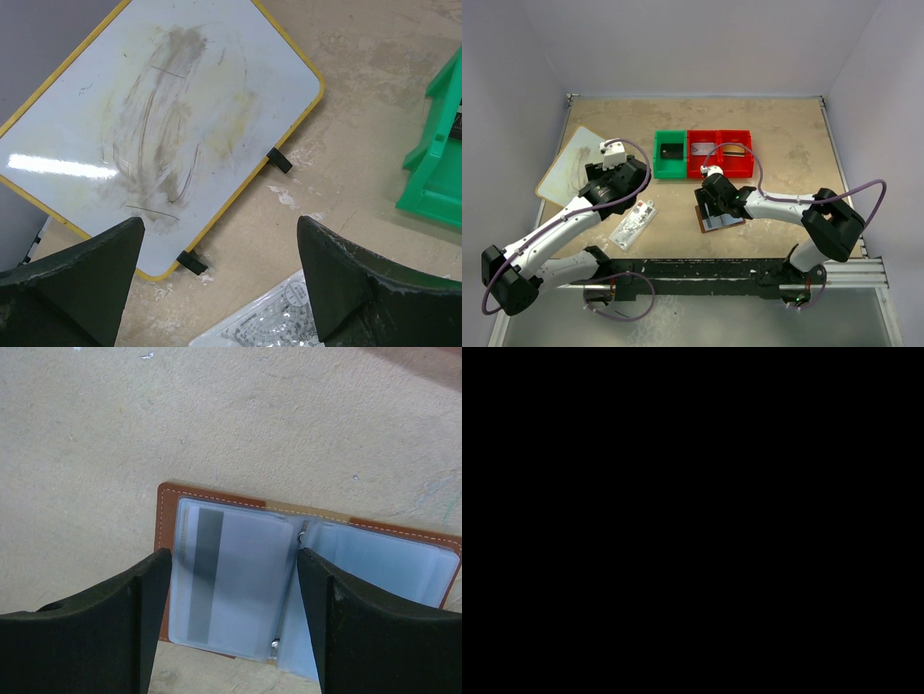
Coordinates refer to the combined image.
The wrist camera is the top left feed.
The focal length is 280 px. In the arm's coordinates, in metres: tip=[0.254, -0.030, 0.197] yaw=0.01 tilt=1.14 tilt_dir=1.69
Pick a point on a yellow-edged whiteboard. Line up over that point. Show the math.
Yellow-edged whiteboard: pixel (158, 123)
Going straight down, the gripper lands at: (260, 244)
Offset right in the image ≈ -0.090 m
Offset up in the image ≈ 0.112 m
Image right, in the arm's axes = (cos(yaw), sin(yaw)) = (cos(0.01), sin(0.01)) = (1.000, 0.010)
Image up, in the arm's axes = (-sin(yaw), cos(yaw)) = (-0.010, 1.000)
Move = offset right * image right + offset up * image up = -0.090 * (1.000, 0.010) + 0.112 * (-0.010, 1.000) = (-0.091, 0.111) m
Target = tip + move = (0.254, -0.030) + (-0.091, 0.111) = (0.163, 0.081) m
Distance to move = sqrt((-0.091)^2 + 0.111^2) = 0.144 m
Lined up already (within 0.02 m)? 0.144 >= 0.02, so no
